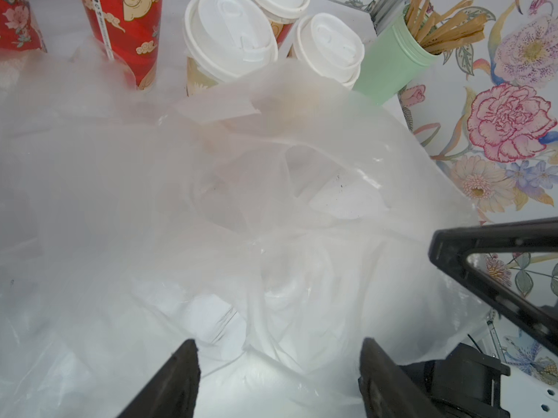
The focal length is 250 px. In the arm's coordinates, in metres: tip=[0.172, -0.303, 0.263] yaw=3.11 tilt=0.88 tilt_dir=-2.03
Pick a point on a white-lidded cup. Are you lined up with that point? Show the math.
White-lidded cup: at (329, 46)
Going straight down, the gripper lands at: (191, 315)
Gap right in the picture: about 0.093 m
Gap up in the picture: about 0.265 m
Picture right, in the arm's axes = (cos(yaw), sin(yaw)) = (cos(3.11), sin(3.11)) = (-1.000, 0.032)
Picture up, in the arm's axes = (-sin(yaw), cos(yaw)) = (-0.032, -1.000)
Move = gap right * picture right + gap up * picture up = 0.093 * (-1.000, 0.032) + 0.265 * (-0.032, -1.000) = (-0.101, -0.262) m
Goal = tip + move = (0.172, -0.303) + (-0.101, -0.262) = (0.071, -0.565) m
Length of the move = sqrt((-0.101)^2 + (-0.262)^2) = 0.281 m
Lined up (within 0.02 m)? 0.281 >= 0.02, so no
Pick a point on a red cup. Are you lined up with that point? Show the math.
Red cup: at (126, 29)
Going straight down, the gripper lands at: (191, 315)
Gap right in the picture: about -0.105 m
Gap up in the picture: about 0.266 m
Picture right, in the arm's axes = (cos(yaw), sin(yaw)) = (cos(3.11), sin(3.11)) = (-1.000, 0.032)
Picture up, in the arm's axes = (-sin(yaw), cos(yaw)) = (-0.032, -1.000)
Move = gap right * picture right + gap up * picture up = -0.105 * (-1.000, 0.032) + 0.266 * (-0.032, -1.000) = (0.096, -0.269) m
Goal = tip + move = (0.172, -0.303) + (0.096, -0.269) = (0.268, -0.572) m
Length of the move = sqrt(0.096^2 + (-0.269)^2) = 0.286 m
Lined up (within 0.02 m)? 0.286 >= 0.02, so no
